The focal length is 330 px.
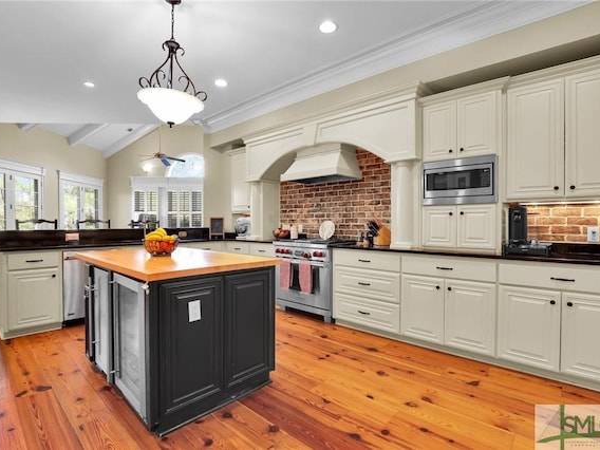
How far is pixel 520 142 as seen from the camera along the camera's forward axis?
2743 mm

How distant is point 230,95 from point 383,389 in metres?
4.05

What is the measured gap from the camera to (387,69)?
3.43 meters

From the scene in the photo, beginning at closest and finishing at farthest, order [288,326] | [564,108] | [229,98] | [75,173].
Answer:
1. [564,108]
2. [288,326]
3. [229,98]
4. [75,173]

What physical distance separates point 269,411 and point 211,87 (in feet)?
12.6

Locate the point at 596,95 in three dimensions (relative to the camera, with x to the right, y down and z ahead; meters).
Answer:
(2.20, -0.96, 2.41)

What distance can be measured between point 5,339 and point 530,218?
5.21m

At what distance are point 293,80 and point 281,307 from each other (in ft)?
9.63

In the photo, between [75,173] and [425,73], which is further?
[75,173]

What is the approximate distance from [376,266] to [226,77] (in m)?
2.86

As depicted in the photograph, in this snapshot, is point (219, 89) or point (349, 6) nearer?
point (349, 6)

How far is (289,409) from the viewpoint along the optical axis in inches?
82.6

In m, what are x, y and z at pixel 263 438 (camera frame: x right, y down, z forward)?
(-0.20, 1.17, 1.81)

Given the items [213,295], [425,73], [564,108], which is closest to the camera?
[213,295]

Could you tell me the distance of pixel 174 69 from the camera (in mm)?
3868

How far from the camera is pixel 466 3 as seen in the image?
2609 mm

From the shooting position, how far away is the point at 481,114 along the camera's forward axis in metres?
2.91

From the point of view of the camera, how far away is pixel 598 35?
2369 mm

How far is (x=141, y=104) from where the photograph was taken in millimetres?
4875

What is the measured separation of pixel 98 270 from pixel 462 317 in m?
2.97

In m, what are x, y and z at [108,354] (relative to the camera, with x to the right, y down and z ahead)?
(-1.35, 0.91, 2.36)

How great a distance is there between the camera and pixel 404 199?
11.1 feet

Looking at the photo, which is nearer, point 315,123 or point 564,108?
point 564,108
